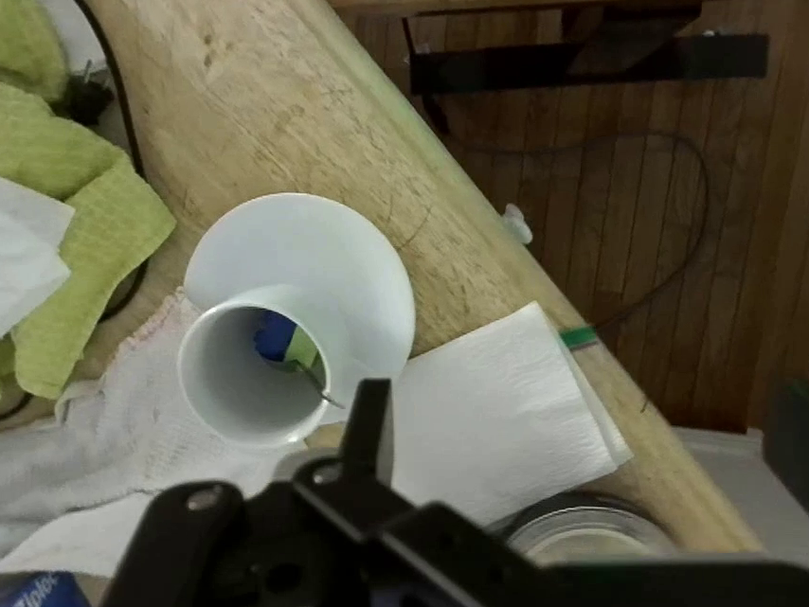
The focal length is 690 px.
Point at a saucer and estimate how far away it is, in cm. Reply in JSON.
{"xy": [301, 232], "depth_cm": 49.2}
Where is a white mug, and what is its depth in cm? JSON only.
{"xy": [251, 374], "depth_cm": 47.5}
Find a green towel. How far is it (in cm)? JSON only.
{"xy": [19, 166], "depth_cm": 45.8}
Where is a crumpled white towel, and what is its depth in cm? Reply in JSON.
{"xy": [114, 459], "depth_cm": 52.5}
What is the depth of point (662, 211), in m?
1.441
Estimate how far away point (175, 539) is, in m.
0.098
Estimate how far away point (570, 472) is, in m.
0.529
